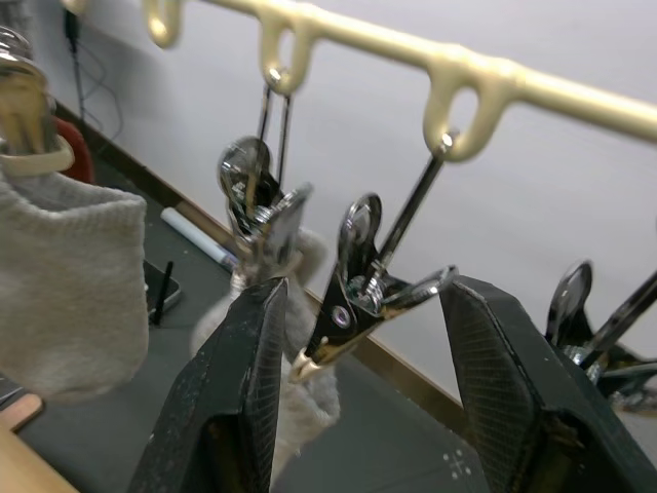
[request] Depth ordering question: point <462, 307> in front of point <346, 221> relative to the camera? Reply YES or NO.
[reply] YES
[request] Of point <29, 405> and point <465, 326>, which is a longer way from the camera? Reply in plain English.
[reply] I think point <29, 405>.
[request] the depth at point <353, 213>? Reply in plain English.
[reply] Around 120 mm.
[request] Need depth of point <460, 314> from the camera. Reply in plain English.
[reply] I'd estimate 88 mm.
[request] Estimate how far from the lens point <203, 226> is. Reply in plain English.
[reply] Looks like 1165 mm.
